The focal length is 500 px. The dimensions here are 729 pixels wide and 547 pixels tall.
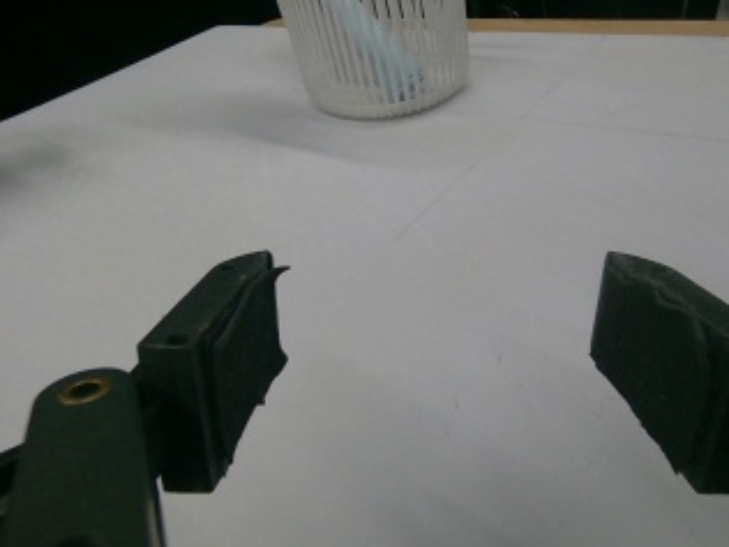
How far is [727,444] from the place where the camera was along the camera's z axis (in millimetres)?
68

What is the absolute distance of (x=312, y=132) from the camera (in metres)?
0.351

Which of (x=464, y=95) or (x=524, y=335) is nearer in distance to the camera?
(x=524, y=335)

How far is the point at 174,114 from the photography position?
442 mm

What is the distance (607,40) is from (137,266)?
36.4cm

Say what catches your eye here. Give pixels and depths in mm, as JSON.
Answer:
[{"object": "basket", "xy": [384, 51], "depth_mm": 306}]

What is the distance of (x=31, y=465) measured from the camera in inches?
2.27

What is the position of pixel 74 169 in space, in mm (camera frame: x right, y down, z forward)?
(-218, -78, 391)

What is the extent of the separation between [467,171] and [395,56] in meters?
0.097

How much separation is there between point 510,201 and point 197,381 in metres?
0.199

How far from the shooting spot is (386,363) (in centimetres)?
18.2

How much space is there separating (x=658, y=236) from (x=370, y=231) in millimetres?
127

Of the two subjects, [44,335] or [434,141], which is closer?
[44,335]

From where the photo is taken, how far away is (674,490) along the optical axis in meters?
0.128

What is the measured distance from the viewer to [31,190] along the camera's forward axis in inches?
14.83

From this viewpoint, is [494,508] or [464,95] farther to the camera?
[464,95]

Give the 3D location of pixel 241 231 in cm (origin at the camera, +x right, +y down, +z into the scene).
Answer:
(-6.5, -2.2, 27.2)

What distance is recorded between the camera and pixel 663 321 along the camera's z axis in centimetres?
7.7
